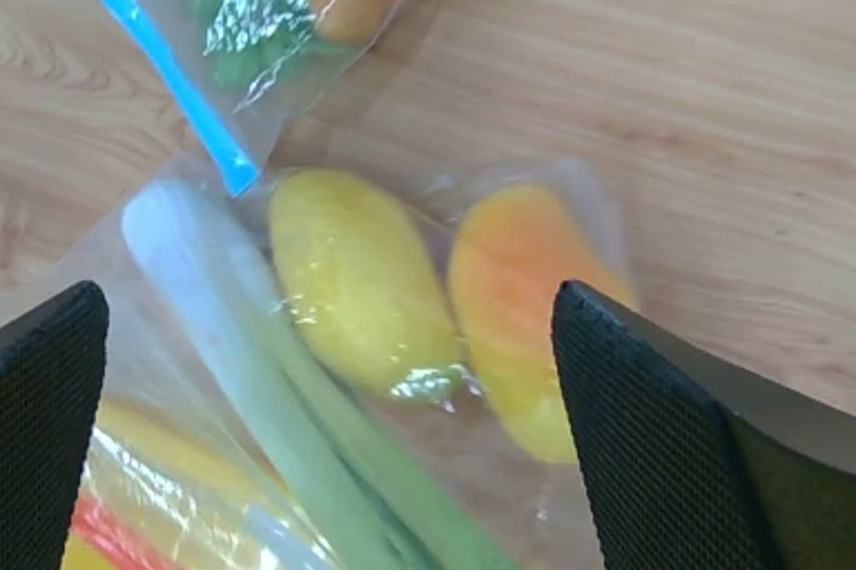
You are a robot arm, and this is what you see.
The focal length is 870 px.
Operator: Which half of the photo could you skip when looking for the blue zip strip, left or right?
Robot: right
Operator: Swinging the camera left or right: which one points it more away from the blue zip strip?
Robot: right
